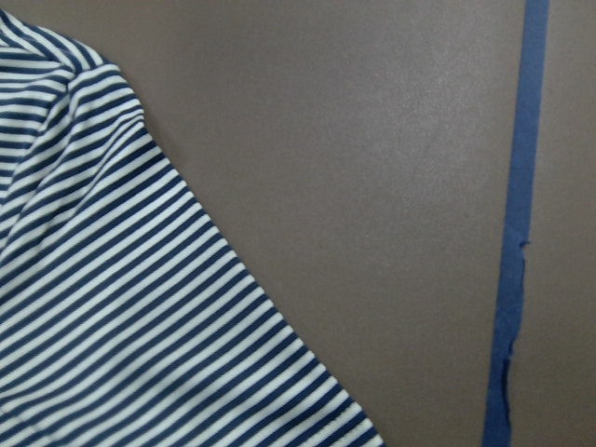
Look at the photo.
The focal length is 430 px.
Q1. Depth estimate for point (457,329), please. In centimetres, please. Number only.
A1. 16.7

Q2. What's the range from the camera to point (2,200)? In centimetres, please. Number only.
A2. 18.2

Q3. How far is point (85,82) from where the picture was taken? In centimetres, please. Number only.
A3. 18.7

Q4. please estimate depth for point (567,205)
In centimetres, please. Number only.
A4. 17.4

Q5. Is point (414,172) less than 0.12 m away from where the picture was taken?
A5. no

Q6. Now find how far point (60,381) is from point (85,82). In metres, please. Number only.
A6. 0.124

